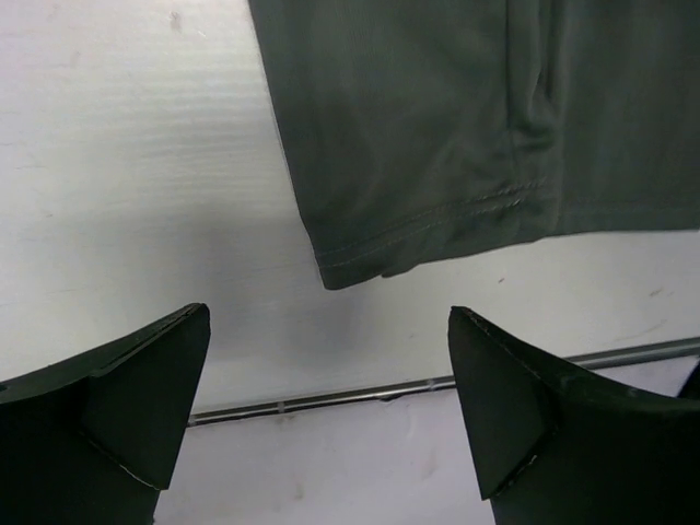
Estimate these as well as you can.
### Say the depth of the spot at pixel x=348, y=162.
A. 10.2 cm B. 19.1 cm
B

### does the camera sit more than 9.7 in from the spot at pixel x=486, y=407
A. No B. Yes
A

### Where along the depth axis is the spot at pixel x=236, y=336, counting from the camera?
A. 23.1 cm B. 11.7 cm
A

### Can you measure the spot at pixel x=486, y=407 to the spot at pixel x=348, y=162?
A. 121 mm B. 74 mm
A

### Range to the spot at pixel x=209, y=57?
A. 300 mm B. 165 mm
B

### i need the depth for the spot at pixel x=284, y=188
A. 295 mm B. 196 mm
B

